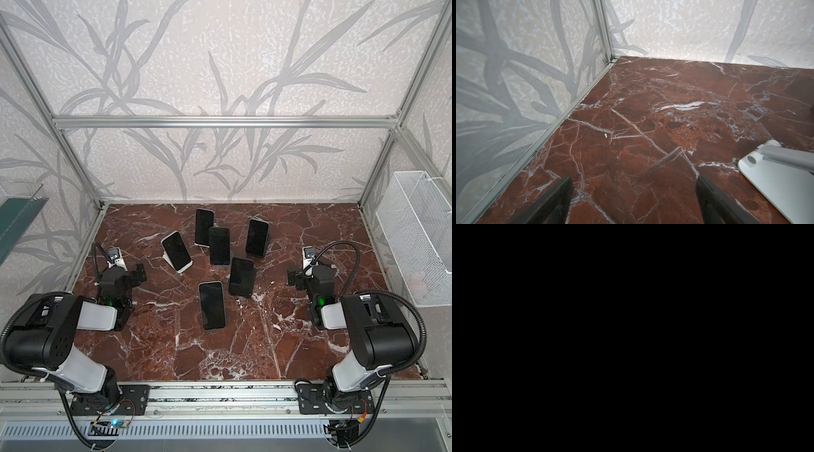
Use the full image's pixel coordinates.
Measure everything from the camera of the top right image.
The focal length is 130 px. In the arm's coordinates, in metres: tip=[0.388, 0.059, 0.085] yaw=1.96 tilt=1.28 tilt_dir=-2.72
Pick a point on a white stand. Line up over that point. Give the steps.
White stand: at (775, 186)
Going straight down, the gripper lands at: (639, 209)
Gap right in the image: about 0.151 m
Gap up in the image: about 0.014 m
Image right, in the arm's axes = (cos(yaw), sin(yaw)) = (cos(1.96), sin(1.96)) = (-0.379, 0.925)
Image up, in the arm's axes = (-sin(yaw), cos(yaw)) = (-0.925, -0.379)
Move = gap right * image right + gap up * image up = 0.151 * (-0.379, 0.925) + 0.014 * (-0.925, -0.379) = (-0.070, 0.134) m
New position = tip + move = (0.388, 0.059) + (-0.070, 0.134) = (0.318, 0.193) m
Distance to move = sqrt((-0.070)^2 + 0.134^2) = 0.151 m
Already lined up (within 0.02 m)? 0.151 >= 0.02, so no
